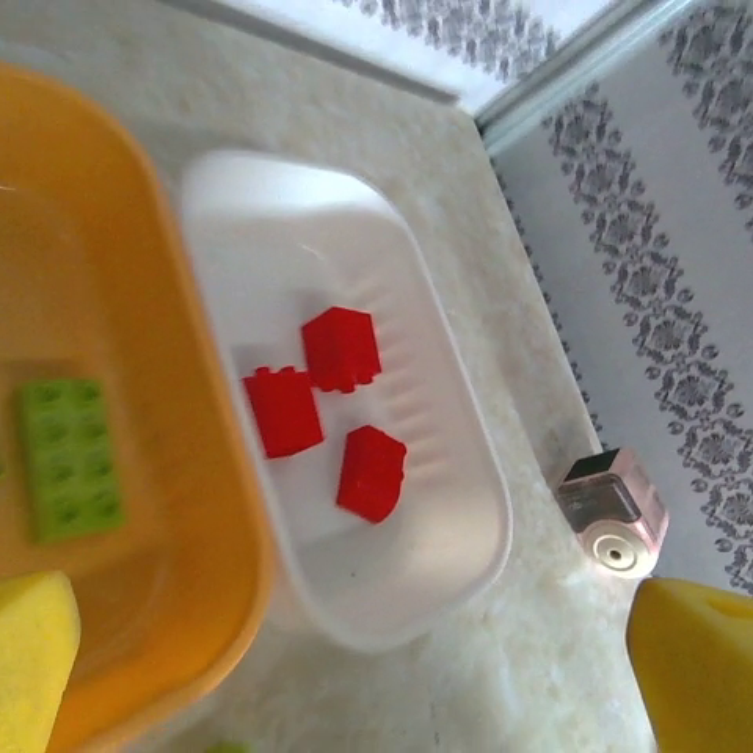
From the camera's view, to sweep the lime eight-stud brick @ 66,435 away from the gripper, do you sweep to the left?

yes

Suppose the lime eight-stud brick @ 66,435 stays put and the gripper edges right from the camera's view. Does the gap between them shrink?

no

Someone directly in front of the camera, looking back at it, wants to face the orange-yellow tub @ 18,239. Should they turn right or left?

right

